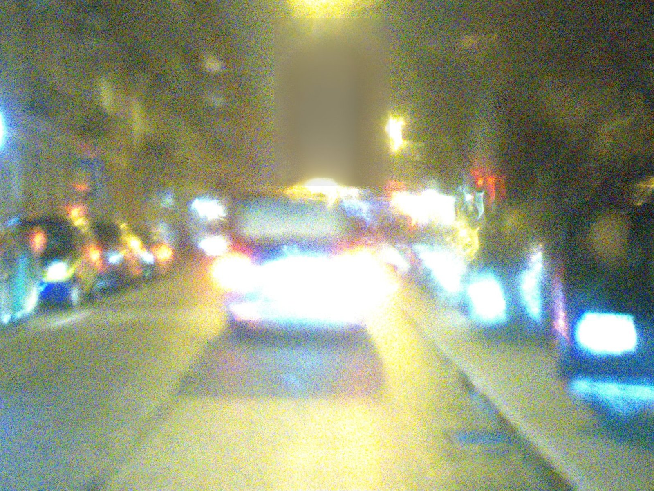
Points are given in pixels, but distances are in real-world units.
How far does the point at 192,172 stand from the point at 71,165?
2406 cm

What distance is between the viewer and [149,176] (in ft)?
207

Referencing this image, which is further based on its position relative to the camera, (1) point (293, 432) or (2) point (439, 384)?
(2) point (439, 384)

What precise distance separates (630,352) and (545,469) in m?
1.10

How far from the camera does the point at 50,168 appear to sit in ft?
138

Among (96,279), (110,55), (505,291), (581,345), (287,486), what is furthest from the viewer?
(110,55)

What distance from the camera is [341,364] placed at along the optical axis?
50.3 ft

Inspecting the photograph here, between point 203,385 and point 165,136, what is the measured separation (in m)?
55.3

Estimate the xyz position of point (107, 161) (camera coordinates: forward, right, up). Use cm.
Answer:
(4579, -717, 273)

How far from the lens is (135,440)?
33.1 feet

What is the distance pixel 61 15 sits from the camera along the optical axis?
41.9 meters

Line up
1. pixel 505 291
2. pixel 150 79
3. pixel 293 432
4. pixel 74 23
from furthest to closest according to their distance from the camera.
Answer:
pixel 150 79 → pixel 74 23 → pixel 505 291 → pixel 293 432

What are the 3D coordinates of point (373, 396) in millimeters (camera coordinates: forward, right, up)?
(12759, 426, -1365)

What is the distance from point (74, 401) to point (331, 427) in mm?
2613

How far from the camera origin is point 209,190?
6871 centimetres

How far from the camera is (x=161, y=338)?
18.9 meters

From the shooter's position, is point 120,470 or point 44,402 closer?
point 120,470

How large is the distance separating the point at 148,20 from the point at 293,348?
47.1 m

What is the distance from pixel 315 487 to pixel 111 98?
148 ft

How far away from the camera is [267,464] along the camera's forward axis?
9162 millimetres

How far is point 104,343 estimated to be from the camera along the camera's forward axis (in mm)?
18254

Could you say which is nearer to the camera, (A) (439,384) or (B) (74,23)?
(A) (439,384)

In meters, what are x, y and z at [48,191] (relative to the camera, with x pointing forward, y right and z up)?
(41.87, -8.33, 1.60)
